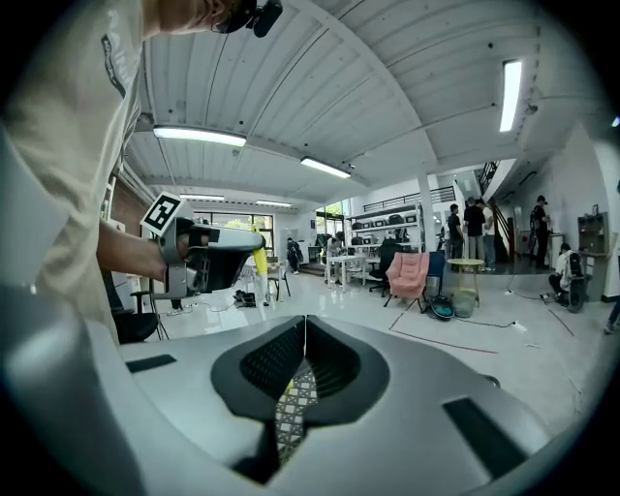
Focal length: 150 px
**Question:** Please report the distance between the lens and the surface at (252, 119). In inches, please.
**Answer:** 63.6 in

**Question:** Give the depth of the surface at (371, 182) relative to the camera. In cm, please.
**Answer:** 383.5 cm

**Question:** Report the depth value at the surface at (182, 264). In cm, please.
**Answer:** 16.4 cm

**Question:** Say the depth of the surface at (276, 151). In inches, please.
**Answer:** 86.5 in

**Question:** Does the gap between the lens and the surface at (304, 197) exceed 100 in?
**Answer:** yes

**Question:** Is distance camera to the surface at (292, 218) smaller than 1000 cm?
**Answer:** yes

